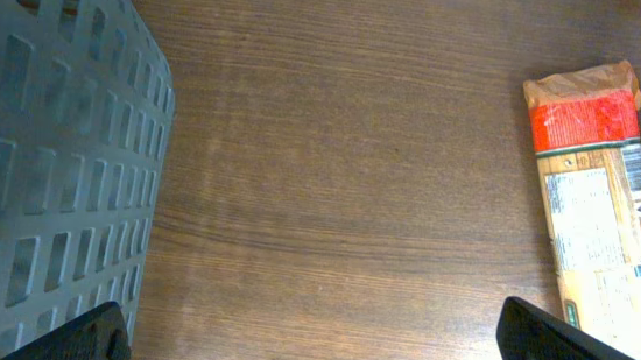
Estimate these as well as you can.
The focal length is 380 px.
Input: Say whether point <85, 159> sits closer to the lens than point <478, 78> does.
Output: yep
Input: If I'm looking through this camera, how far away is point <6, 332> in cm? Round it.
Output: Depth: 16 cm.
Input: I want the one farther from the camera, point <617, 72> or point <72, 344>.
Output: Point <617, 72> is further.
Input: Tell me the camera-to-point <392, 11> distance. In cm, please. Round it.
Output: That's 36 cm.
